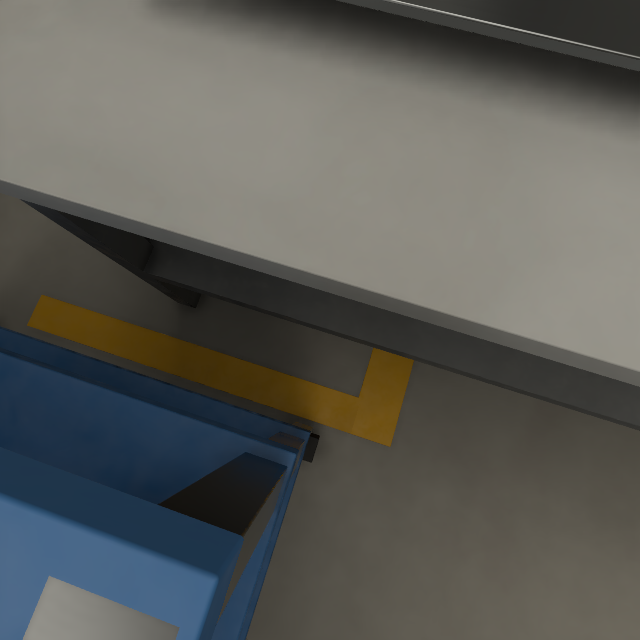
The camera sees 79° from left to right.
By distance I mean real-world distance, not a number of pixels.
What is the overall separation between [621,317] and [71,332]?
4.170 ft

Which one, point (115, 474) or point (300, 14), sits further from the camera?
point (115, 474)

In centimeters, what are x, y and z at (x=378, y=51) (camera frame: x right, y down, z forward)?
(5.0, -23.1, 33.2)

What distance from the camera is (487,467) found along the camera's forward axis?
102.7 centimetres

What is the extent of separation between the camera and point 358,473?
103.2cm

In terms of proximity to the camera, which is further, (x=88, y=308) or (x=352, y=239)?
(x=88, y=308)

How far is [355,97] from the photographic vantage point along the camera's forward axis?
0.322 meters

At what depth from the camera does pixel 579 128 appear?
1.022 ft

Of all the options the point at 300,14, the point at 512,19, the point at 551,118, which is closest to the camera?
the point at 512,19

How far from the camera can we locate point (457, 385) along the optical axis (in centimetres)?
107.4

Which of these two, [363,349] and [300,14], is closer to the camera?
[300,14]

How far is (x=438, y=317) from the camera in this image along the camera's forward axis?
29.7 centimetres

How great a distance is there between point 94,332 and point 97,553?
116.0 cm

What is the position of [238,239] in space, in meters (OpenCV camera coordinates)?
(-0.063, -0.062, 0.298)

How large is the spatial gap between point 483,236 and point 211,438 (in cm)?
33.7

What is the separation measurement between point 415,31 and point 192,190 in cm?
23.8

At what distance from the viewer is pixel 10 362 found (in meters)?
0.445

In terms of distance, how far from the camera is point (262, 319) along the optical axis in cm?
112.7

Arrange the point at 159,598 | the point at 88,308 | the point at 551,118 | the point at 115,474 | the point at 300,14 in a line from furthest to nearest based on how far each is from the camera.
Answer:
the point at 88,308
the point at 115,474
the point at 300,14
the point at 551,118
the point at 159,598

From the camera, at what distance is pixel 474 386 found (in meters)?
1.072

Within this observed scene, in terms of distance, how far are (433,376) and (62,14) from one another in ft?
3.329

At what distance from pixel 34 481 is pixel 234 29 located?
37.4cm

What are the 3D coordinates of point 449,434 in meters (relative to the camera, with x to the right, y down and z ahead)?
(0.352, 0.311, 1.047)
